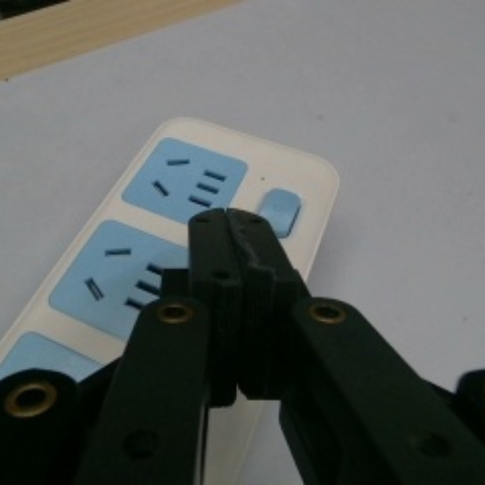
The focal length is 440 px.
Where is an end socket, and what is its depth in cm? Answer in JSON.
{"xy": [186, 182], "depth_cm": 14.9}
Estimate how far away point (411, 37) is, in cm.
24.8
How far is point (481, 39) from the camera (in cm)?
24.7
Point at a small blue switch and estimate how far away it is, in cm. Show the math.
Pixel: (281, 211)
Opposite edges: (261, 203), (296, 220)
Apparent size = sqrt((296 - 261)^2 + (220 - 203)^2) = 39 px
Physical size: about 1.2 cm
Distance from the camera = focal length * physical size / apparent size = 440 * 1.2 / 39 = 13.5 cm
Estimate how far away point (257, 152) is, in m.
0.157
